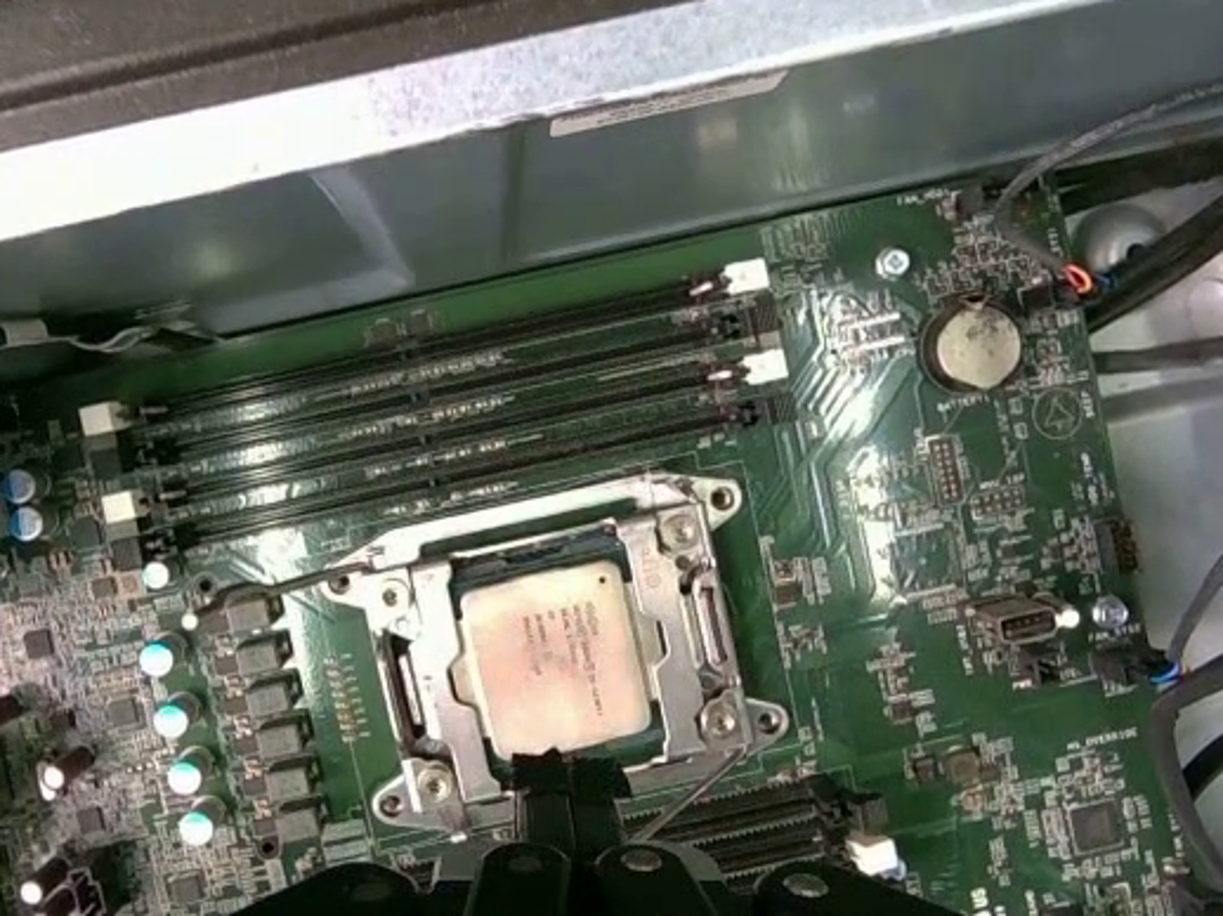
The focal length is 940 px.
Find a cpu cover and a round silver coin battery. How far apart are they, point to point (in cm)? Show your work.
Cpu cover: at (685, 565), depth: about 22.2 cm
Round silver coin battery: at (966, 348), depth: about 21.9 cm
Difference across the image: about 8.4 cm
Depth difference = 22.2 - 21.9 = 0.3 cm
Distance = sqrt(difference across the image^2 + depth difference^2) = sqrt(8.4^2 + 0.3^2) = 8.4 cm
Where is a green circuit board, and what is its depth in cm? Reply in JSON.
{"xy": [891, 638], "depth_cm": 22.6}
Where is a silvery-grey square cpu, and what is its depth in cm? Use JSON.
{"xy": [556, 657], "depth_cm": 21.8}
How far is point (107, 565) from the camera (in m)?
0.22
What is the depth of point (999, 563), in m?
0.23
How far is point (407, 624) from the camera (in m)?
0.22
